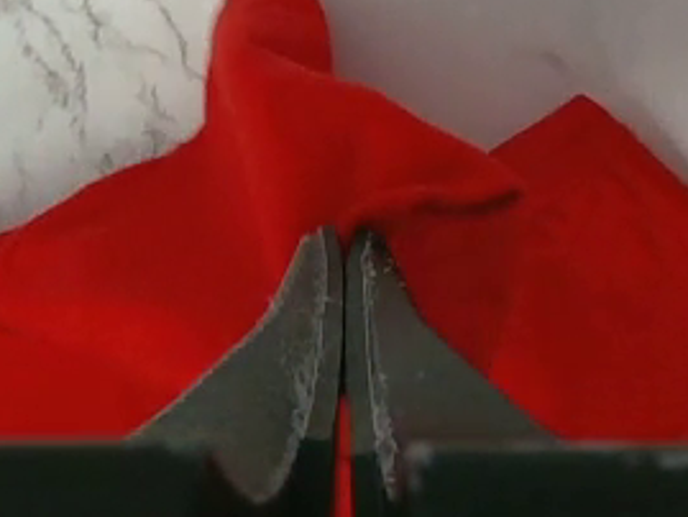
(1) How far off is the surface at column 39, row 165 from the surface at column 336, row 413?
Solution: 25 cm
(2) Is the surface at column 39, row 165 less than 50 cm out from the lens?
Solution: yes
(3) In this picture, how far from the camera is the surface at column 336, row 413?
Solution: 9 cm
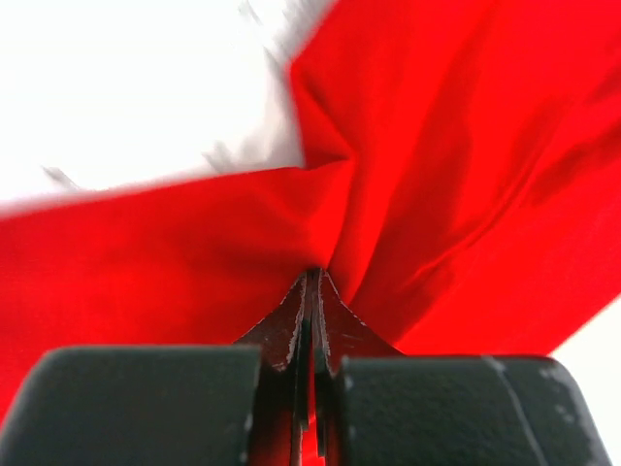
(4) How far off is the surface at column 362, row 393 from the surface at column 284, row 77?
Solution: 12 cm
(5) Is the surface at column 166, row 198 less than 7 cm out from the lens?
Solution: no
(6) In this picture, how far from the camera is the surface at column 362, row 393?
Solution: 3 cm
